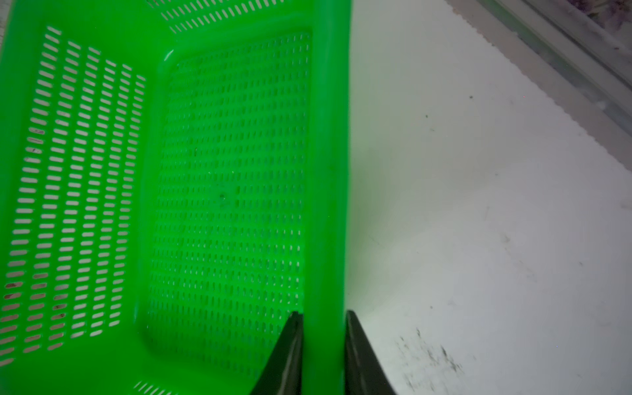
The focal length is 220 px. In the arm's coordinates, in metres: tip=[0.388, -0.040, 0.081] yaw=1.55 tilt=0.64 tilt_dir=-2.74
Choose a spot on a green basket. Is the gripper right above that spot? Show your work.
Green basket: at (328, 171)
Going straight down, the gripper lands at: (319, 322)
Error right in the image ≈ 0.011 m
Error up in the image ≈ 0.055 m
Image right, in the arm's axes = (cos(yaw), sin(yaw)) = (cos(1.55), sin(1.55)) = (0.021, 1.000)
Image up, in the arm's axes = (-sin(yaw), cos(yaw)) = (-1.000, 0.021)
Move = error right * image right + error up * image up = 0.011 * (0.021, 1.000) + 0.055 * (-1.000, 0.021) = (-0.055, 0.012) m
New position = tip + move = (0.388, -0.040) + (-0.055, 0.012) = (0.333, -0.028) m
Length of the move = sqrt((-0.055)^2 + 0.012^2) = 0.056 m
Lined up (within 0.02 m)? 0.056 >= 0.02, so no
